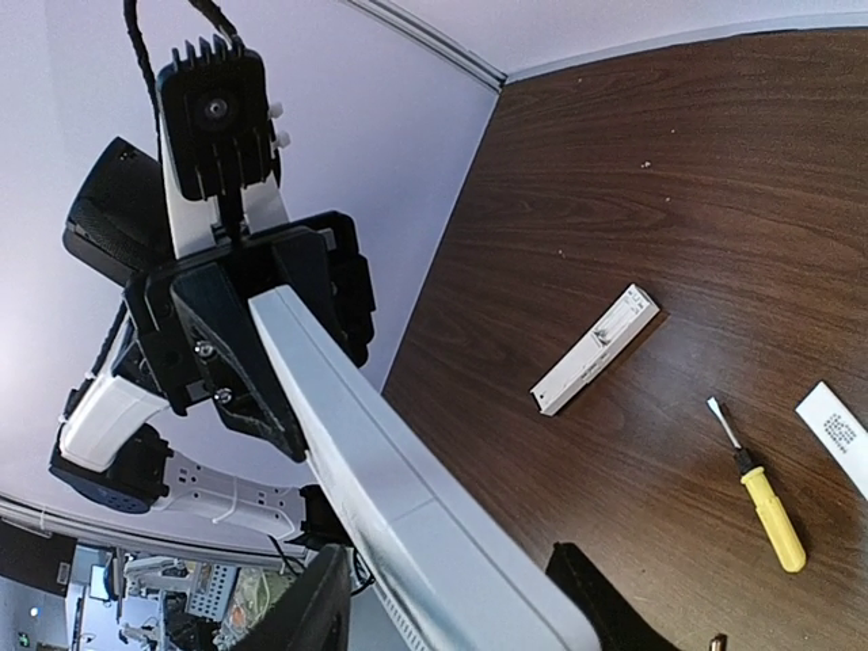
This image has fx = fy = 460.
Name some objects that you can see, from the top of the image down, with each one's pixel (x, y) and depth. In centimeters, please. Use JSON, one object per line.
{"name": "white rectangular device", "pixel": [634, 309], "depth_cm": 38.7}
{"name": "yellow screwdriver", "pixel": [791, 555], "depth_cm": 21.7}
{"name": "white rectangular device", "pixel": [448, 577], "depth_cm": 6.0}

